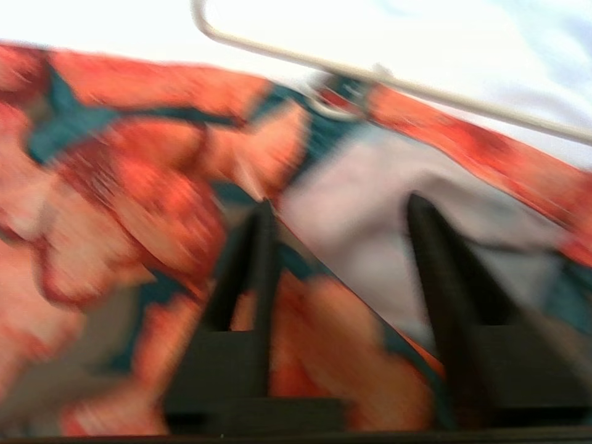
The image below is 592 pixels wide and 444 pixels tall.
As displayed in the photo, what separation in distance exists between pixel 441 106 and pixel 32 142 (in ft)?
0.60

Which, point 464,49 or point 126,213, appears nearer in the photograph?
point 126,213

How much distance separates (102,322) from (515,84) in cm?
20.7

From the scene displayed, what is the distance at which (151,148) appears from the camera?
0.516ft

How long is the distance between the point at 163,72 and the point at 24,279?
10.1 centimetres

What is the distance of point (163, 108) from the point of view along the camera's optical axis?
167mm

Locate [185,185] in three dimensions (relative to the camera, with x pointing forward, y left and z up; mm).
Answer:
(153, 42, 14)

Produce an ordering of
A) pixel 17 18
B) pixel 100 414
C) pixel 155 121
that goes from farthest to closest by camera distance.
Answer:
pixel 17 18
pixel 155 121
pixel 100 414

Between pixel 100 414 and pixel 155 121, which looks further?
pixel 155 121

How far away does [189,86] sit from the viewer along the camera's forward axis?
170 millimetres

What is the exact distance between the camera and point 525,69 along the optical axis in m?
0.19

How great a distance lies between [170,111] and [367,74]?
92mm

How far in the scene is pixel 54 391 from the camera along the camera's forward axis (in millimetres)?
140

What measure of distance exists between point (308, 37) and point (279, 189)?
8.5 centimetres

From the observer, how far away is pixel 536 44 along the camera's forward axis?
0.19m

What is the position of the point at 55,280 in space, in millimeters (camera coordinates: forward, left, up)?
(151, 91, -22)

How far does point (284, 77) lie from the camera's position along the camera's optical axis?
0.19m

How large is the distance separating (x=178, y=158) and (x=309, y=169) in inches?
2.03

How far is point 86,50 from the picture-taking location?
193 mm

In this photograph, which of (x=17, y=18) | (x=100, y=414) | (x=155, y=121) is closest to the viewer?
(x=100, y=414)

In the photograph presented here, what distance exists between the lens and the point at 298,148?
161mm

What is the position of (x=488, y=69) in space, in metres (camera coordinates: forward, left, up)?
(0.186, -0.091, 0.072)

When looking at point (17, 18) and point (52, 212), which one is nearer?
point (52, 212)
